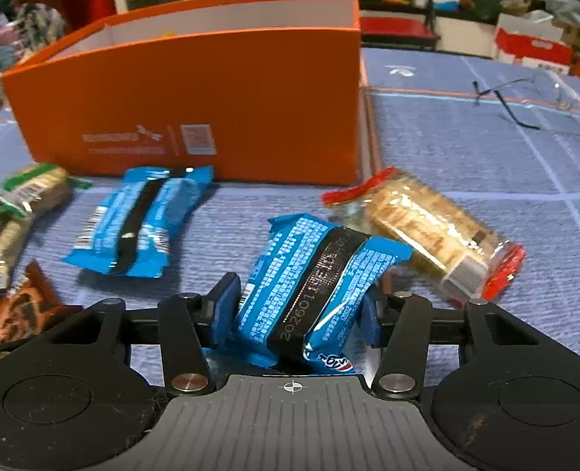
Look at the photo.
point (29, 53) observed depth (centimeters)	99.1
measured depth of point (402, 202) (centimeters)	18.0
measured depth of point (391, 197) (centimeters)	18.3
farther from camera (point (235, 288) vs point (211, 19))	point (211, 19)
point (376, 309)/point (121, 126) farther from lens	point (121, 126)
3D distance between point (235, 288) and point (402, 202) (centimeters)	10.2
d(point (29, 53), point (211, 19)) (centimeters)	129.6
